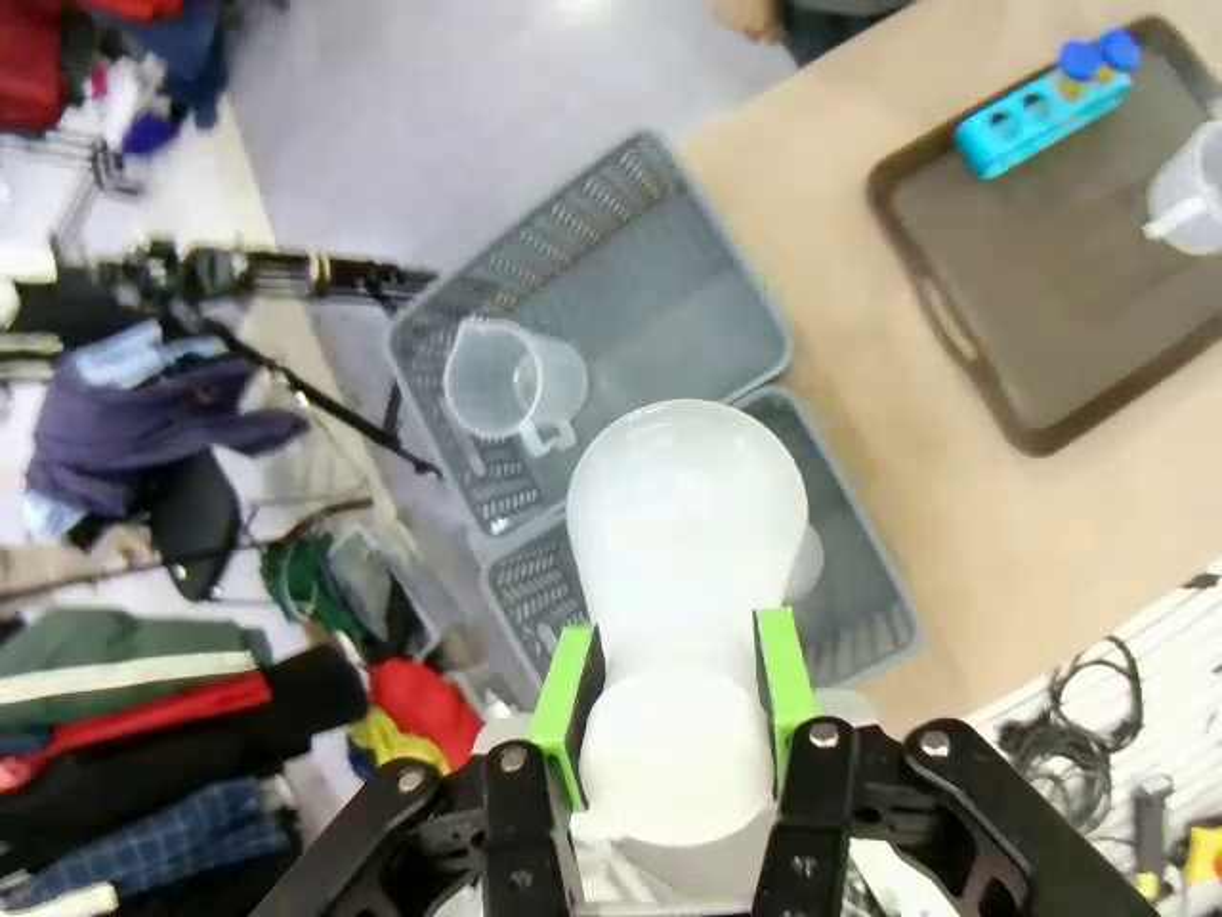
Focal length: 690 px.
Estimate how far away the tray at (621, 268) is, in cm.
62.0
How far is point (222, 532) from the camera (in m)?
1.587
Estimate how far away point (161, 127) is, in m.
2.112
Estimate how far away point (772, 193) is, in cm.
59.0
